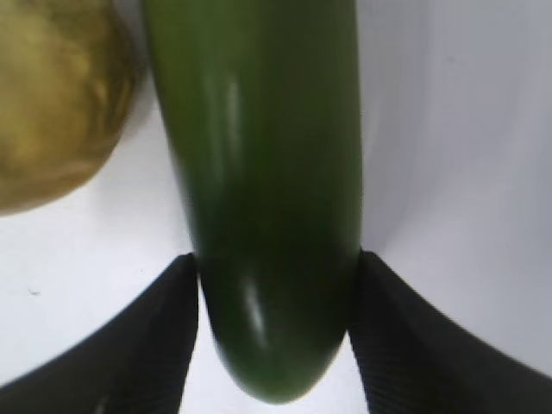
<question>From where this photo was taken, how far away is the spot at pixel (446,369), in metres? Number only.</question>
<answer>0.067</answer>
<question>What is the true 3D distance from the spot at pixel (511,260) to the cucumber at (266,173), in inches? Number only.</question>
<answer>3.3</answer>
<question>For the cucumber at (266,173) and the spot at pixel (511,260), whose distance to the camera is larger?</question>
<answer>spot at pixel (511,260)</answer>
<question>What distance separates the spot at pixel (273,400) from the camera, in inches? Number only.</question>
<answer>4.5</answer>
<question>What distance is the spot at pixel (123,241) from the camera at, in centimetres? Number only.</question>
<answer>13.8</answer>
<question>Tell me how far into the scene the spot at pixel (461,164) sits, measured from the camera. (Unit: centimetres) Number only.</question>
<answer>12.0</answer>
